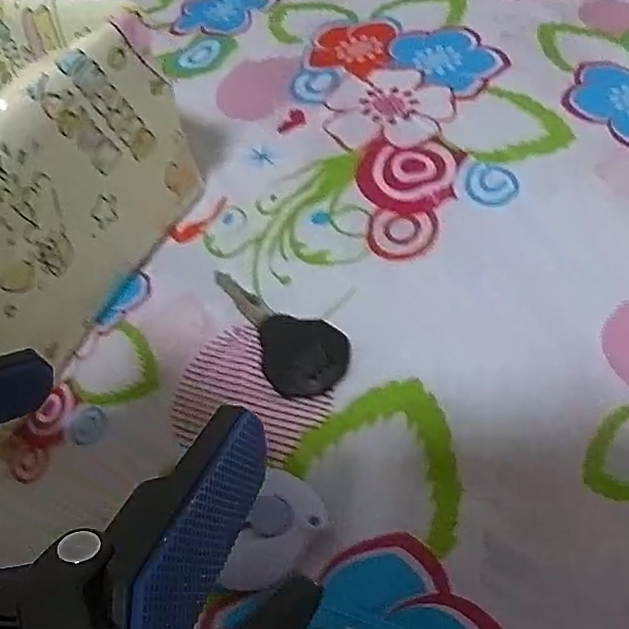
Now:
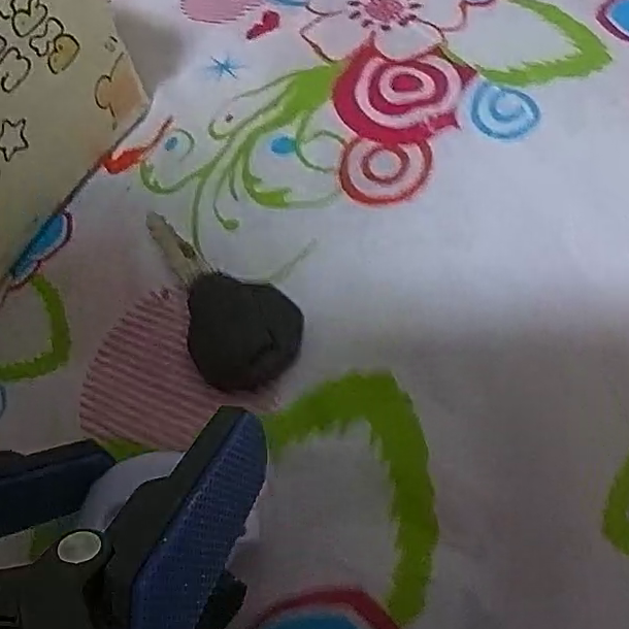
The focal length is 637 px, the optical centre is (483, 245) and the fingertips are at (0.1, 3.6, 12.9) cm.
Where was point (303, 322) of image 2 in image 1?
[349, 346]
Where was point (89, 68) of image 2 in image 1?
[161, 157]
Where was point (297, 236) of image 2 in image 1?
[339, 285]
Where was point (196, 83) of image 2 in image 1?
[241, 169]
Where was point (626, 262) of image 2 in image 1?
[590, 292]
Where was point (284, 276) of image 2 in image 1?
[331, 315]
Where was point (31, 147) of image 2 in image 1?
[119, 219]
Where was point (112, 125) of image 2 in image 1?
[177, 203]
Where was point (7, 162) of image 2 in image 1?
[101, 230]
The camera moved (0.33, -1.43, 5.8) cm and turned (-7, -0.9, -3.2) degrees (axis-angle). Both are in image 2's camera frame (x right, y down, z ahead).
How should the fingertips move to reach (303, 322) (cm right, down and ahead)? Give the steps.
Match in image 1: (349, 346)
Lens distortion: small
Without the rotation = (349, 346) rotated by (7, 0.9, 3.2) degrees = (358, 260)
Disparity in y = 260 - 322 = -62 px
Pixels from centre = 260 - 245 = 15 px
Depth = (focal length * move down - pixels from centre * move ahead) / disparity = (637 * (-1.43) - 15 * 5.8) / (-62) = (-910.91 - 87) / (-62) = -997.91 / (-62) = 16.1 cm
Right of the camera ~ -4.7 cm
Down from the camera ~ 2.0 cm
From the fingertips = (right, down, depth) - fingertips = (-4.7, 2.0, 16.1) - (0.1, 3.6, 12.9) = (-4.8, -1.6, 3.2) cm
Would closing now pinch that exact spot? no
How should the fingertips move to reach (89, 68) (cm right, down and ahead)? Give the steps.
Match in image 1: (161, 157)
Lens distortion: too large to triangulate
Estimated depth ~ 16.9 cm
Right of the camera ~ -12.6 cm
Down from the camera ~ -5.6 cm
From the fingertips = (right, down, depth) - fingertips = (-12.6, -5.6, 16.9) - (0.1, 3.6, 12.9) = (-12.7, -9.2, 4.0) cm
Would closing now pinch that exact spot? no
